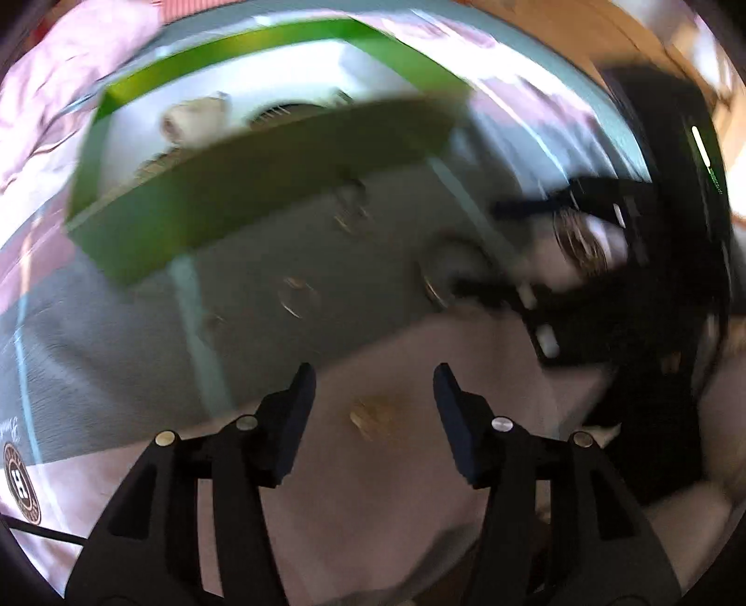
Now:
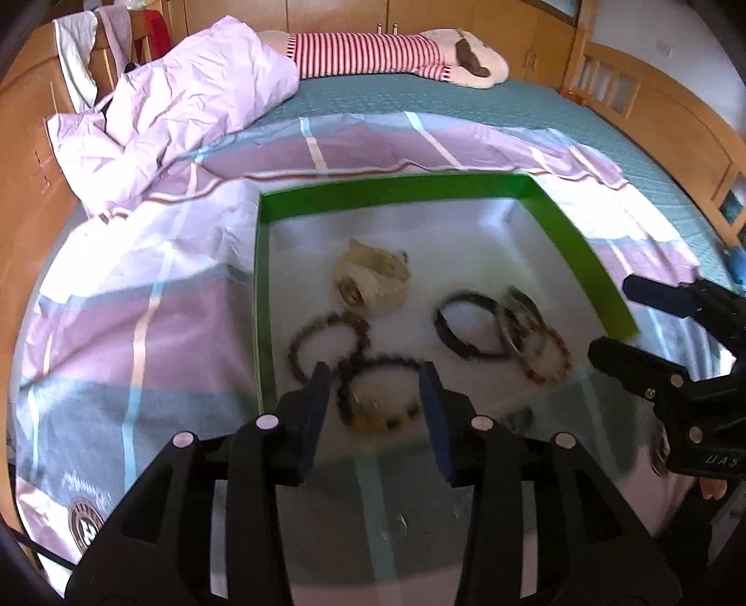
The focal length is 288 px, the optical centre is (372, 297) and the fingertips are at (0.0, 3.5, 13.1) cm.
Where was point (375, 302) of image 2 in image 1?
[192, 131]
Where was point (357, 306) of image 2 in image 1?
[177, 139]
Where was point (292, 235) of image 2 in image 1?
[133, 112]
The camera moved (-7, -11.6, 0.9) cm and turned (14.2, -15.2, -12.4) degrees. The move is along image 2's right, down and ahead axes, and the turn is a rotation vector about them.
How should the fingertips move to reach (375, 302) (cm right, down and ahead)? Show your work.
Same point in image 1: (192, 131)
Lens distortion: too large to triangulate
Estimated depth ≈ 21.7 cm
Right of the camera = (x - centre x) × depth / focal length = (375 - 372) × 21.7 / 288 = 0.2 cm
Down from the camera = (y - centre y) × depth / focal length = (302 - 297) × 21.7 / 288 = 0.4 cm
From the fingertips = (right, down, depth) - fingertips = (0.2, 0.4, 21.7) - (0.0, 3.5, 13.1) = (0.2, -3.1, 8.6) cm
Between the fingers? no
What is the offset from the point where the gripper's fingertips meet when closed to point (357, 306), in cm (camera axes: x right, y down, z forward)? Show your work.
Same point in image 1: (177, 139)
Lens distortion: too large to triangulate
Estimated depth ≈ 22.8 cm
Right of the camera = (x - centre x) × depth / focal length = (357 - 372) × 22.8 / 288 = -1.2 cm
Down from the camera = (y - centre y) × depth / focal length = (306 - 297) × 22.8 / 288 = 0.7 cm
From the fingertips = (right, down, depth) - fingertips = (-1.2, 0.7, 22.8) - (0.0, 3.5, 13.1) = (-1.2, -2.8, 9.7) cm
Between the fingers? no
